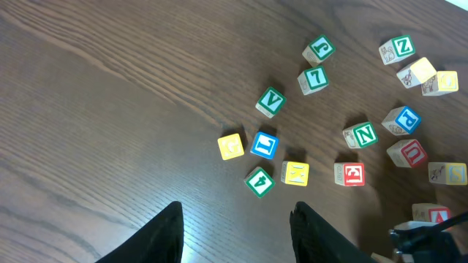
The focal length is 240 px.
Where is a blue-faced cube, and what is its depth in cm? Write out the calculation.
Position in the image: (265, 142)
Endpoints: (261, 156), (268, 134)
Size in the image = √((268 − 261)² + (156 − 134)²) = 23 px
Actual size ≈ 3.2 cm
Depth = focal length × actual size ÷ size in the image = 240 × 3.2 ÷ 23 = 33.4 cm
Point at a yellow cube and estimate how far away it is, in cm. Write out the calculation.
Position in the image: (231, 149)
Endpoints: (227, 136), (233, 157)
Size in the image = √((233 − 227)² + (157 − 136)²) = 22 px
Actual size ≈ 3.0 cm
Depth = focal length × actual size ÷ size in the image = 240 × 3.0 ÷ 22 = 32.7 cm
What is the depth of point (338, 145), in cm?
35.7
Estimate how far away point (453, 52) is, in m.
0.38
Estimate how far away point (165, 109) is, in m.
0.35
